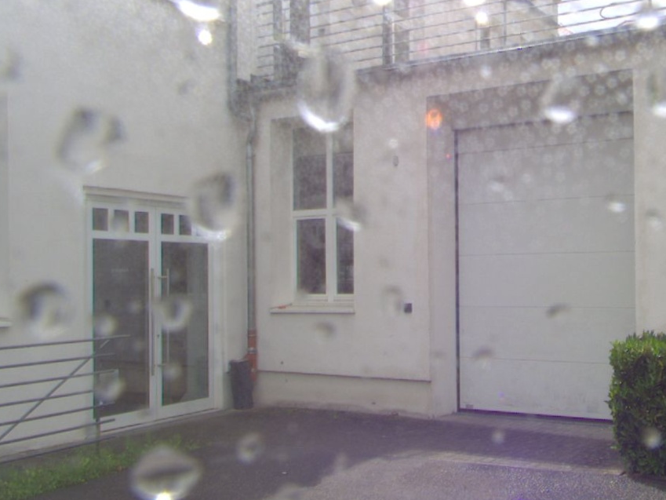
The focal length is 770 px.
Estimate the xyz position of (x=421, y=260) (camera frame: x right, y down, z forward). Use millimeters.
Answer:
(1040, 115, 8972)

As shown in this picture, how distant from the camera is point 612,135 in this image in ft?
27.3

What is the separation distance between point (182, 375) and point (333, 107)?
422cm

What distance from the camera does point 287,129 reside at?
421 inches

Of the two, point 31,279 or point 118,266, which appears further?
point 118,266

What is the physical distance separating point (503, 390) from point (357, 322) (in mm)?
1960

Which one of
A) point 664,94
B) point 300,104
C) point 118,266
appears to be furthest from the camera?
point 118,266

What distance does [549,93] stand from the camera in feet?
28.1

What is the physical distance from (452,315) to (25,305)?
459cm

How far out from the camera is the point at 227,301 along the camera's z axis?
1035 centimetres

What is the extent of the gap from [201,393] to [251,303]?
1.30 meters

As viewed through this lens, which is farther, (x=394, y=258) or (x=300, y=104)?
(x=300, y=104)

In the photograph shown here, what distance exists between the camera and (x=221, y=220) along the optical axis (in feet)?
34.0

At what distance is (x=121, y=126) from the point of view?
917 centimetres

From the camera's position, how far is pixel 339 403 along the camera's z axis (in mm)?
9687

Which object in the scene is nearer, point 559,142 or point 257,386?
point 559,142

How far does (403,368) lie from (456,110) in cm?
310

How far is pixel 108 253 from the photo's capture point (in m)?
12.4

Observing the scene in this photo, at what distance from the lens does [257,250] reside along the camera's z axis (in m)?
10.5

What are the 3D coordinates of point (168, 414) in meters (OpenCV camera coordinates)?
(-1.93, 1.89, 9.68)

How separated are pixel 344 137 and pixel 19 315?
448 cm

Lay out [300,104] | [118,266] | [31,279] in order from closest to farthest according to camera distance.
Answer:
1. [31,279]
2. [300,104]
3. [118,266]

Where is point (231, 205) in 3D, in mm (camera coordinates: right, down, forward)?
(-1285, -563, 10476)
